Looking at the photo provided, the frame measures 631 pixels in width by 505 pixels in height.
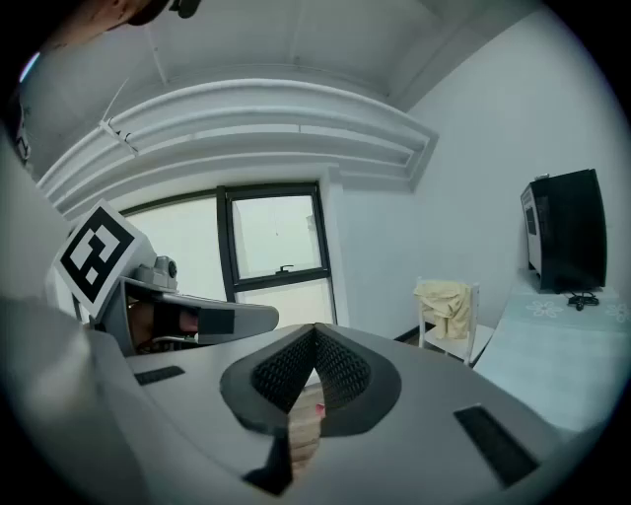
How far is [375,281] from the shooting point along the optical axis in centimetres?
125.5

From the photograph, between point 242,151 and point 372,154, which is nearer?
point 242,151

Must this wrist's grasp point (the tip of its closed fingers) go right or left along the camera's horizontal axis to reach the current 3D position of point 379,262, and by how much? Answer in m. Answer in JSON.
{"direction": "right", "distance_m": 0.588}

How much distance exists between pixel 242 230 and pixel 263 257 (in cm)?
32.0

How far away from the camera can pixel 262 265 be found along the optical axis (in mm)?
1296

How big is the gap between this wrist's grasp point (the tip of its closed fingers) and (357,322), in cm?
119.8

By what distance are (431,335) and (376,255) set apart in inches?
30.14

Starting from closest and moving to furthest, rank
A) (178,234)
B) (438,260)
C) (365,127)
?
(365,127)
(178,234)
(438,260)

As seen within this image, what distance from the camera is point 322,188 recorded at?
1.325m

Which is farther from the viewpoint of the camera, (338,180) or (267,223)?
(267,223)

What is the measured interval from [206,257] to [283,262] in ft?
2.280

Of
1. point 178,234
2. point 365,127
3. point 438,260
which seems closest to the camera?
point 365,127

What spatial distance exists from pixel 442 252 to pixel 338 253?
42.23 inches

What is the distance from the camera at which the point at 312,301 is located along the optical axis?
139.2 centimetres

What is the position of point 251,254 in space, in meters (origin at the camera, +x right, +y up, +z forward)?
(-0.562, -0.028, 1.275)

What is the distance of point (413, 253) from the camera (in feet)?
4.574

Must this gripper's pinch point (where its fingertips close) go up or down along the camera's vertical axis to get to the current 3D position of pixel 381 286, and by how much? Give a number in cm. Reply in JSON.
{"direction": "down", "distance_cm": 26.2}

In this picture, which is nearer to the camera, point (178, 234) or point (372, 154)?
point (178, 234)

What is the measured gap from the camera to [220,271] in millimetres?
1162

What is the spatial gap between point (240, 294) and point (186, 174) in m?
1.111

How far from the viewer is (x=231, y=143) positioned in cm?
93.1

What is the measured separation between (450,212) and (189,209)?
2.415 meters

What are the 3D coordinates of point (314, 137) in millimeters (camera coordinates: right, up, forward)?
(-5, 964, 1074)

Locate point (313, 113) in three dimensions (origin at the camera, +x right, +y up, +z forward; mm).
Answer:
(-11, 968, 822)

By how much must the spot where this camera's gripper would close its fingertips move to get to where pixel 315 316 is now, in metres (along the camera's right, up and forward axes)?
(0.011, -0.579, 1.287)

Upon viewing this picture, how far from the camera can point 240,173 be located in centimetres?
104.6

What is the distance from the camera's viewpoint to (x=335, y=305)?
135.8 centimetres
